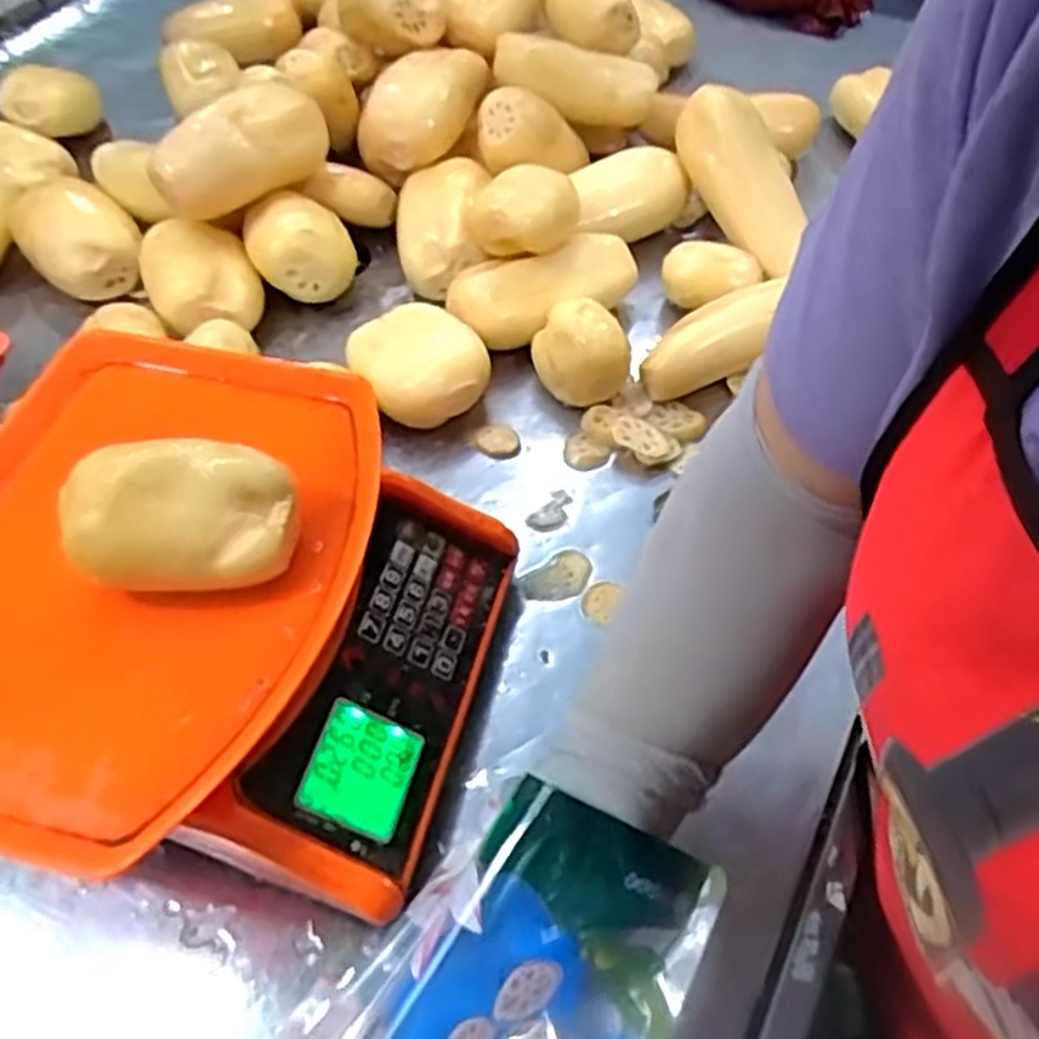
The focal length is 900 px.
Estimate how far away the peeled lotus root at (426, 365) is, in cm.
66.4
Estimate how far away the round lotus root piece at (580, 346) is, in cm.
66.2
